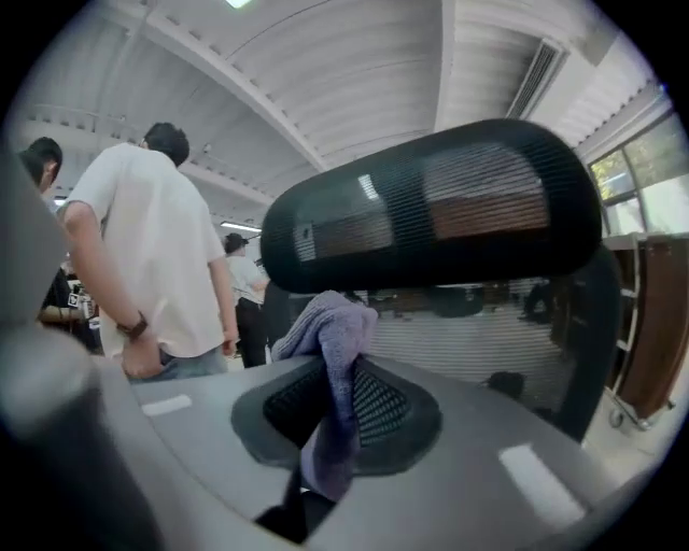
Q1. What depth does the camera see the cloth at? Use meters.
A1. 0.091

Q2. Tell me if the spot at (382, 401) is beyond 0.1 m from the camera. Reply YES or NO.
A2. NO.

